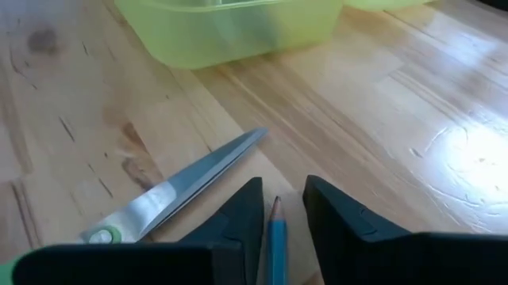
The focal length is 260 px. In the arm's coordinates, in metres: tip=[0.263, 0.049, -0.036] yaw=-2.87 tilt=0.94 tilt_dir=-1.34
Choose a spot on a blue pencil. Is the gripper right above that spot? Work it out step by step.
Blue pencil: pixel (275, 237)
Where the gripper would land: (283, 187)
Offset right in the image ~ -0.005 m
Offset up in the image ~ -0.022 m
Image right, in the arm's axes = (cos(yaw), sin(yaw)) = (cos(-2.87), sin(-2.87)) = (-0.963, -0.268)
Image up, in the arm's axes = (-sin(yaw), cos(yaw)) = (0.268, -0.963)
Move = offset right * image right + offset up * image up = -0.005 * (-0.963, -0.268) + (-0.022) * (0.268, -0.963) = (-0.001, 0.023) m
Goal = tip + move = (0.263, 0.049) + (-0.001, 0.023) = (0.262, 0.072) m
Distance to move = sqrt((-0.001)**2 + 0.023**2) = 0.023 m
Lined up (within 0.02 m)? 0.023 >= 0.02, so no
